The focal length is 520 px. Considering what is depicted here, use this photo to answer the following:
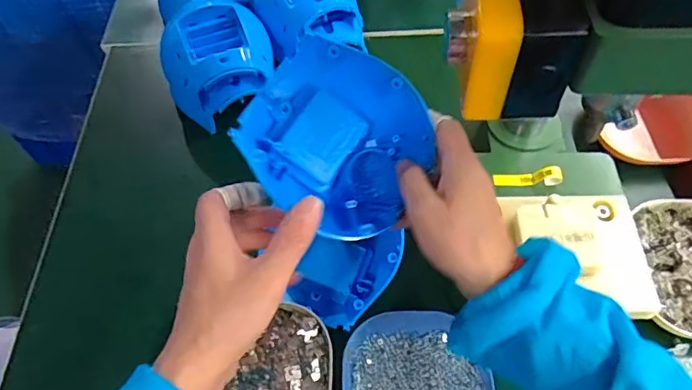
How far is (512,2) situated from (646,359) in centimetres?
21.4

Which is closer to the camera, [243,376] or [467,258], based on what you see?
[467,258]

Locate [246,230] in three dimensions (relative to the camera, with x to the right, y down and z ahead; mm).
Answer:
(-75, 27, 389)

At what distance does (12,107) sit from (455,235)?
3.920ft

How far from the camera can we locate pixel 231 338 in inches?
12.13

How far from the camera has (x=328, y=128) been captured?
40.2cm

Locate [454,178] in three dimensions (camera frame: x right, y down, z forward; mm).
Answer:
(74, -11, 355)

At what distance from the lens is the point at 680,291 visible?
48.9cm

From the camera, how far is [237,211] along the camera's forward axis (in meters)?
0.384

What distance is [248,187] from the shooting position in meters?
0.387

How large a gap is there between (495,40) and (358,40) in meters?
0.449

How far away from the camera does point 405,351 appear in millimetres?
480

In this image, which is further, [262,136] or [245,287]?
[262,136]

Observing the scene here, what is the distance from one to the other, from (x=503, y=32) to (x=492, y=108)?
50 mm

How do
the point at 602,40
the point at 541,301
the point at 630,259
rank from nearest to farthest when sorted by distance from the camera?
the point at 602,40
the point at 541,301
the point at 630,259

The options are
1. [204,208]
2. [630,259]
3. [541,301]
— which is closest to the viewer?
[541,301]

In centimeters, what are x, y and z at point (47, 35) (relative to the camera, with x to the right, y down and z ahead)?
(-59.3, -31.7, 102.8)

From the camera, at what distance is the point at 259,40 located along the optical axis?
1.985 ft

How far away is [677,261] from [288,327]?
0.378m

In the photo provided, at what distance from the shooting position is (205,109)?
0.595 meters

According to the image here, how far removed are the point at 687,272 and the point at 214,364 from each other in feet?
1.467

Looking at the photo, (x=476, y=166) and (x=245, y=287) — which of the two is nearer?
(x=245, y=287)

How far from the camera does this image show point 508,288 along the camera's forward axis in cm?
31.5
